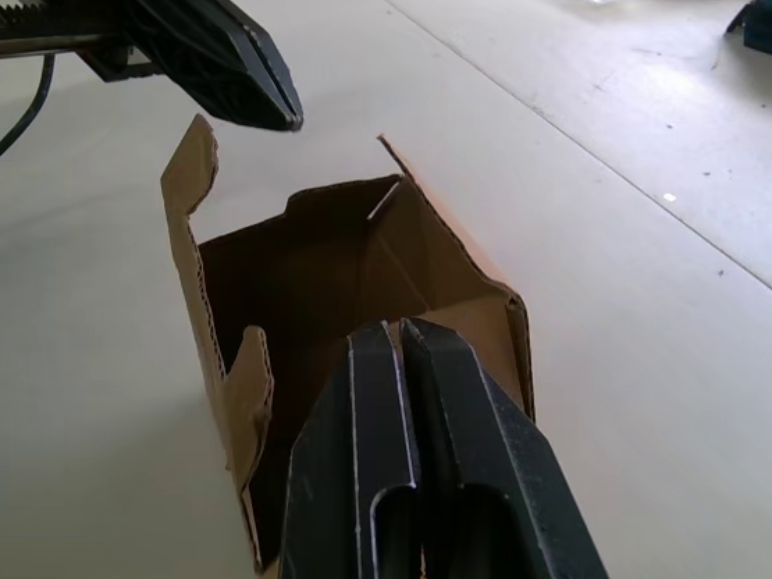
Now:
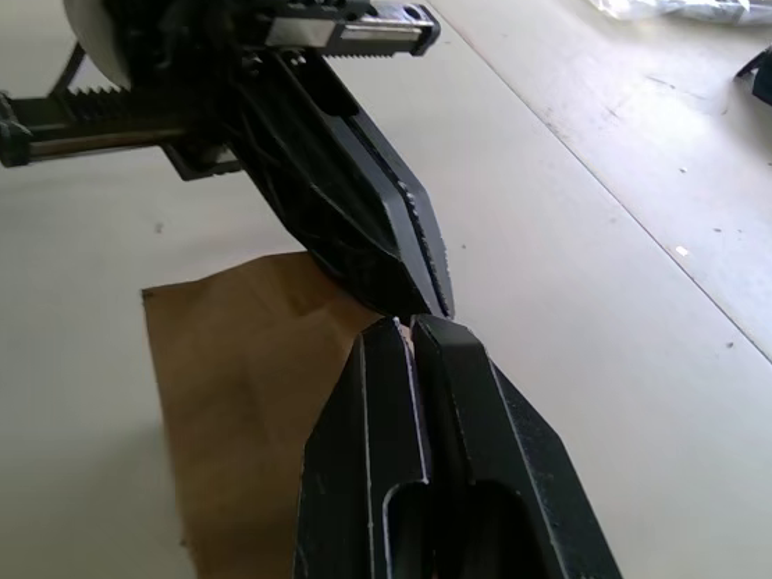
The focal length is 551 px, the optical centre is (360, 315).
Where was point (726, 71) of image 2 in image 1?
[716, 30]
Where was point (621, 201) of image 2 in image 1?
[607, 162]
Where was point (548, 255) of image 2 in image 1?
[535, 219]
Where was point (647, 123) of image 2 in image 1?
[633, 90]
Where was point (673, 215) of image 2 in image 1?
[661, 167]
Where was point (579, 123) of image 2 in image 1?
[564, 101]
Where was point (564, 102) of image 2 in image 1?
[548, 86]
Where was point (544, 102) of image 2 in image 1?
[529, 89]
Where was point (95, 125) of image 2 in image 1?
moved
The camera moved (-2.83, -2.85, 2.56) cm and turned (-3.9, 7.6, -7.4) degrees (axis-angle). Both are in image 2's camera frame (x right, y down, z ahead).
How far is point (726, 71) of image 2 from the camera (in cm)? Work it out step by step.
Same point in image 1: (716, 30)
Lens distortion: small
Without the rotation = (716, 30) rotated by (3.9, -7.6, 7.4) degrees = (664, 48)
Parallax in x = 664 - 726 = -62 px
Pixels from centre = 664 - 360 = 304 px
Depth = (focal length * move right - pixels from centre * move ahead) / parallax = (551 * (-2.83) - 304 * 2.56) / (-62) = (-1559.33 - 778.24) / (-62) = -2337.57 / (-62) = 37.7 cm
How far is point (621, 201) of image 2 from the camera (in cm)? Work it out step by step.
Same point in image 1: (607, 162)
Lens distortion: small
Without the rotation = (607, 162) rotated by (3.9, -7.6, 7.4) degrees = (547, 158)
Parallax in x = 547 - 621 = -74 px
Pixels from centre = 547 - 360 = 187 px
Depth = (focal length * move right - pixels from centre * move ahead) / parallax = (551 * (-2.83) - 187 * 2.56) / (-74) = (-1559.33 - 478.72) / (-74) = -2038.05 / (-74) = 27.5 cm
